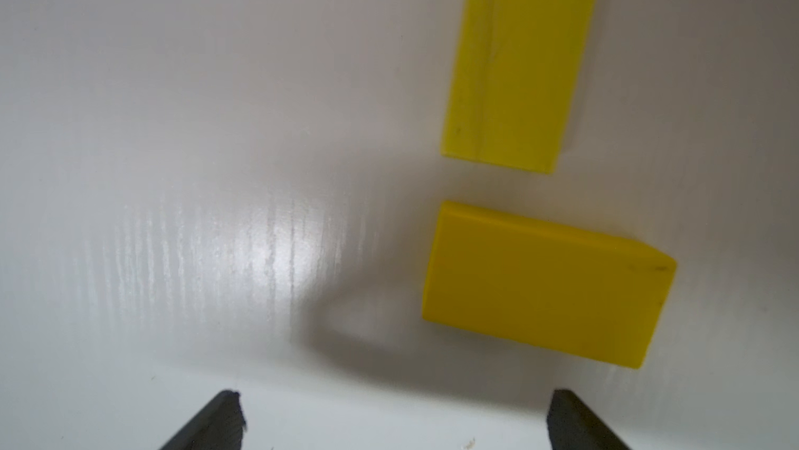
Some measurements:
Q1. How far do I shift left or right to line up with the short yellow block, in inches?
A1. Right: 1.6 inches.

Q2. find the forward offset of the short yellow block from the fingertips along the tool axis
(Unit: inches)
A2. 0.6 inches.

Q3. how much up/down does the arm need to go, in the tool frame, to face the short yellow block straight on
(Unit: inches)
A3. Up: 1.1 inches.

